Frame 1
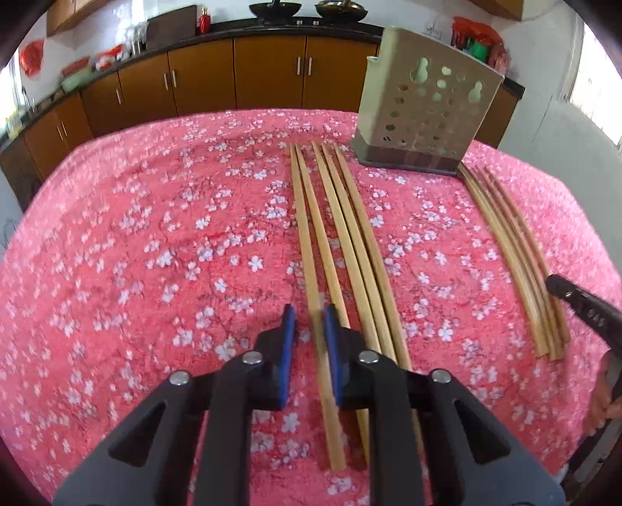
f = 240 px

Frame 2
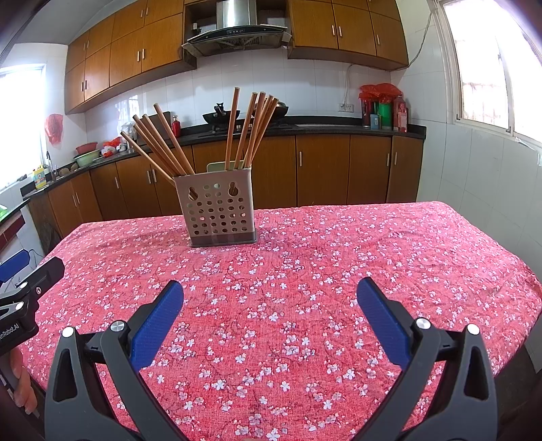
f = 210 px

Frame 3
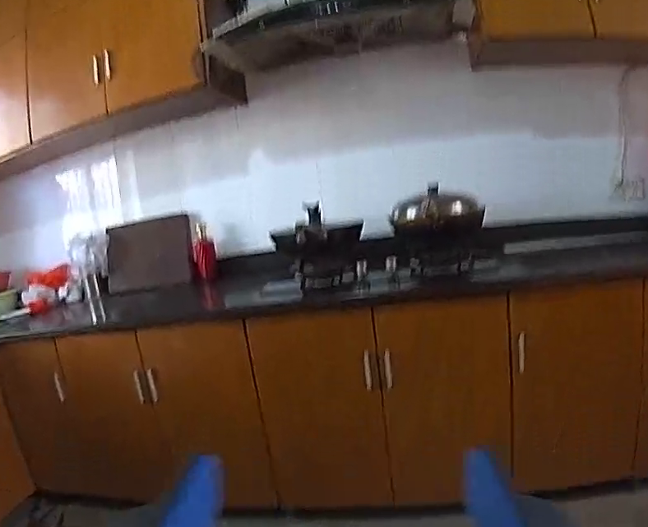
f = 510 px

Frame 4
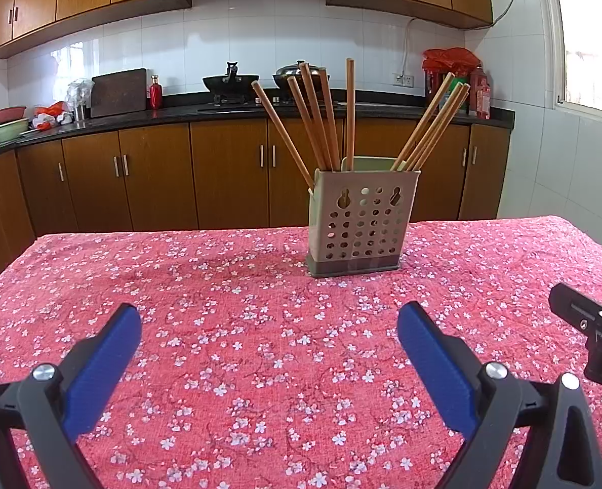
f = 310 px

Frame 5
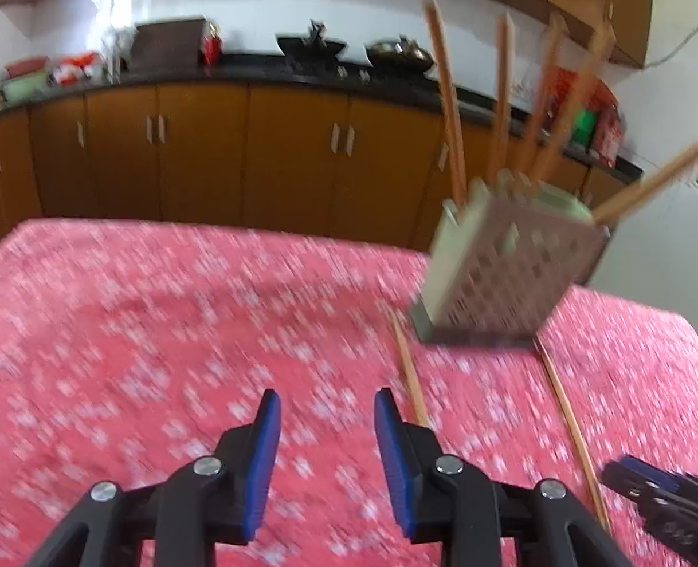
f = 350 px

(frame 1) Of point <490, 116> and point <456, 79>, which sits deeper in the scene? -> point <490, 116>
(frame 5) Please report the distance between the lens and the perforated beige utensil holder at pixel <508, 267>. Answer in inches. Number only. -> 9.6
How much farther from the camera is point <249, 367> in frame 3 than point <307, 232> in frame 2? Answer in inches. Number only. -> 41.6
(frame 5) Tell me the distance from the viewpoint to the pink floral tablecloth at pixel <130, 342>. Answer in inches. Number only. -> 8.6
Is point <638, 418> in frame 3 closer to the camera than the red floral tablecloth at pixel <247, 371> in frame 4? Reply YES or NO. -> NO
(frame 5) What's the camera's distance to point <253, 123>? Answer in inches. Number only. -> 47.3
